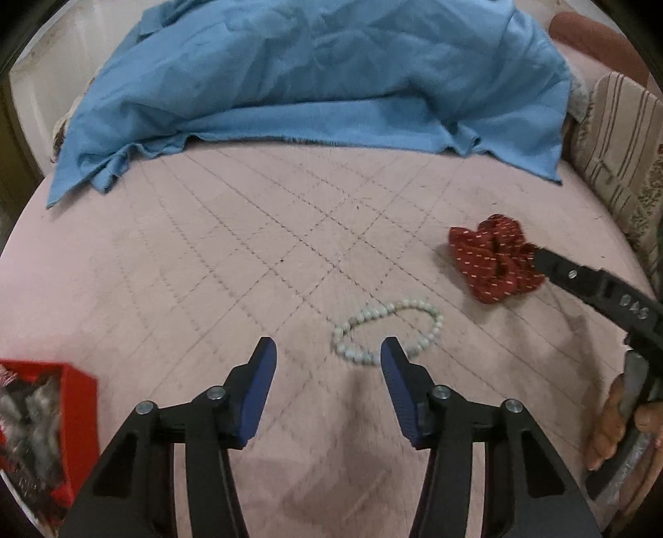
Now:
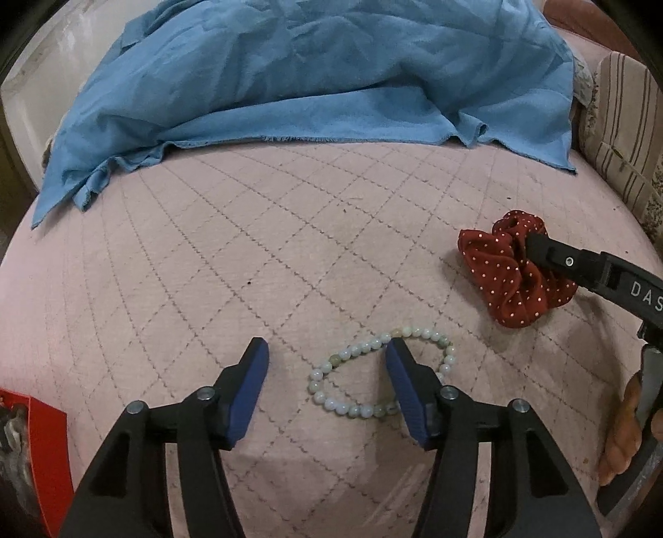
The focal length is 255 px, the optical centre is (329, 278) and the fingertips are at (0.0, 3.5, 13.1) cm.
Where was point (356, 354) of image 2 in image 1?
[368, 318]
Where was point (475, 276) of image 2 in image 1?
[460, 263]
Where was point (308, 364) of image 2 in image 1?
[332, 323]
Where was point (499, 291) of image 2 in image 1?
[478, 276]
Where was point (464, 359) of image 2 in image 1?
[450, 326]
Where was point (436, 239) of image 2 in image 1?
[430, 234]
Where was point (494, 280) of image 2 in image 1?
[475, 267]
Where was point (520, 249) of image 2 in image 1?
[497, 244]
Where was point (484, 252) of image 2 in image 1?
[468, 245]
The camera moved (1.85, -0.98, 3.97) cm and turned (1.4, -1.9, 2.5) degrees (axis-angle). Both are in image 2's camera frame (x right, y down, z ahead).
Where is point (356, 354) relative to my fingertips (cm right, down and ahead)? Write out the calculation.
Same point in image 1: (368, 318)
Lens distortion: too large to triangulate
Estimated depth: about 12.0 cm
Right of the camera = (x - centre x) * depth / focal length = (356 - 329) * 12.0 / 255 = 1.3 cm
Down from the camera = (y - centre y) * depth / focal length = (354 - 278) * 12.0 / 255 = 3.6 cm
From the fingertips = (right, down, depth) - fingertips = (1.3, 3.6, 12.0) - (0.0, 3.5, 13.1) = (1.3, 0.1, -1.1) cm
Between the fingers? yes
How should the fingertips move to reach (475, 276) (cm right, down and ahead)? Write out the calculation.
Same point in image 1: (460, 263)
Lens distortion: too large to triangulate
Estimated depth: about 12.9 cm
Right of the camera: about 8.3 cm
Down from the camera: about -0.1 cm
From the fingertips = (right, down, depth) - fingertips = (8.3, -0.1, 12.9) - (0.0, 3.5, 13.1) = (8.3, -3.6, -0.2) cm
Between the fingers? no
